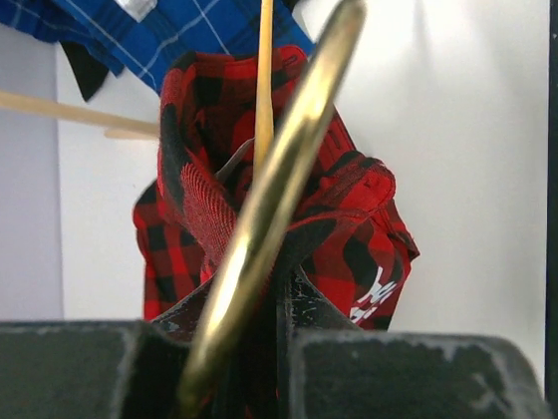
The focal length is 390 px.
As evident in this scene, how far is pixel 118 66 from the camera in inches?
22.83

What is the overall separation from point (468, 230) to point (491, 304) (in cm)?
8.0

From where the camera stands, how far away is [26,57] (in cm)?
61.8

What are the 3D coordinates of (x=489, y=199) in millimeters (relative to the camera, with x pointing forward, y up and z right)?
(399, 11, 218)

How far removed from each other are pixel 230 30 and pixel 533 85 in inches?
13.47

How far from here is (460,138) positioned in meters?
0.409

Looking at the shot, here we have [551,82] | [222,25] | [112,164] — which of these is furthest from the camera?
[112,164]

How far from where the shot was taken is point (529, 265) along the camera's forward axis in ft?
1.268

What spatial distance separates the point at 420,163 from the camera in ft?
1.398

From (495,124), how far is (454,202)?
0.088 meters

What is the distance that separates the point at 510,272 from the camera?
394mm

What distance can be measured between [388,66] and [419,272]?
9.20 inches

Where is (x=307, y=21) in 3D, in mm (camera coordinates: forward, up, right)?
(473, 229, 35)

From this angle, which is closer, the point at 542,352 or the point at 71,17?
the point at 542,352

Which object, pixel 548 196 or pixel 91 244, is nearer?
pixel 548 196

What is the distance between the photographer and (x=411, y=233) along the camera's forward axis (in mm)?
431

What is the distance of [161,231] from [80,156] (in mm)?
211

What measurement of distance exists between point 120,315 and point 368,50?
1.731 feet

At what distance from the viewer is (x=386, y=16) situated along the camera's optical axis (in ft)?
1.428

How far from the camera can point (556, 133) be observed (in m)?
0.376

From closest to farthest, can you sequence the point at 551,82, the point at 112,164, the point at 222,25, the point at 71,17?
1. the point at 551,82
2. the point at 222,25
3. the point at 71,17
4. the point at 112,164

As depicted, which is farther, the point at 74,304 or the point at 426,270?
the point at 74,304

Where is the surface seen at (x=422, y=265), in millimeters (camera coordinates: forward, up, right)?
(428, -62, 159)
